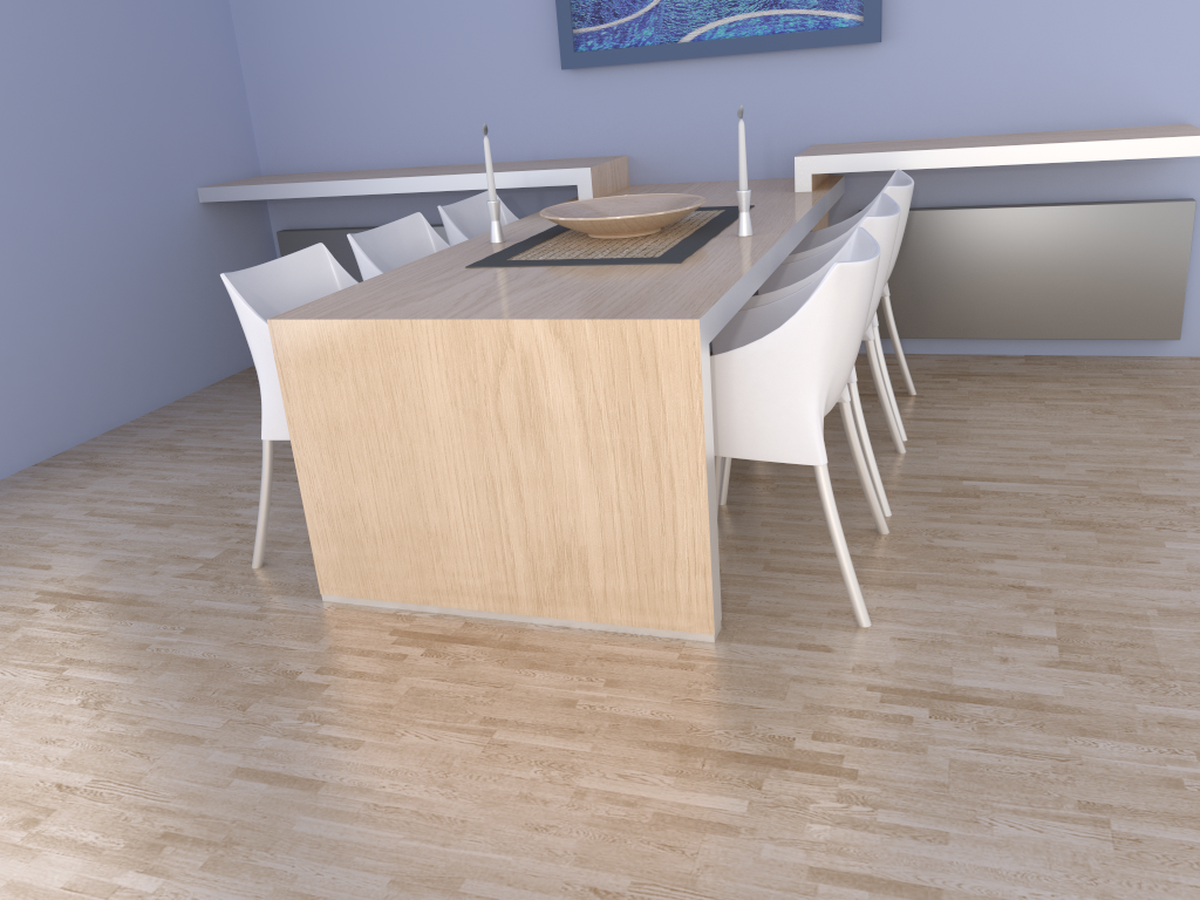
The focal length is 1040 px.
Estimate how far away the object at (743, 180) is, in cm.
284.2
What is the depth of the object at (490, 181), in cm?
309.6
